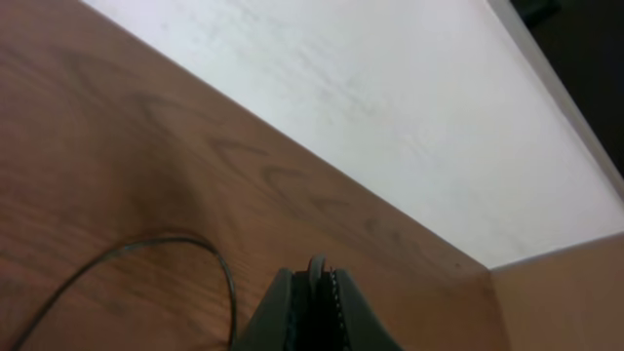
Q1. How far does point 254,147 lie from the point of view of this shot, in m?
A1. 0.51 meters.

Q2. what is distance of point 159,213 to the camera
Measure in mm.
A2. 361 millimeters.

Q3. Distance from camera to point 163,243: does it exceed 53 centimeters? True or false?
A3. False.

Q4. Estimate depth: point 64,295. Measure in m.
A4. 0.27 meters.

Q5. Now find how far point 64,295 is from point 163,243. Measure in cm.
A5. 10 centimeters.

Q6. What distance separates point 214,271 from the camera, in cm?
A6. 38 centimeters.

